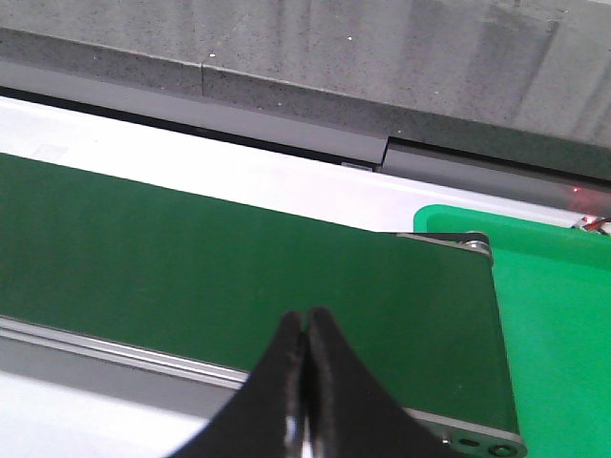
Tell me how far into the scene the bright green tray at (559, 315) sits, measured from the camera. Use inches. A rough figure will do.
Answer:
17
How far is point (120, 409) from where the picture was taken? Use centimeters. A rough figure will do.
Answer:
32
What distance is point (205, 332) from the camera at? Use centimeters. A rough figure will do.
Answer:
30
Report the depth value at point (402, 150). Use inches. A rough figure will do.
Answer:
22
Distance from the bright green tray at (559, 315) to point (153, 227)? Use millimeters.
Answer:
365
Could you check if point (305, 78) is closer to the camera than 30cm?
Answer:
no
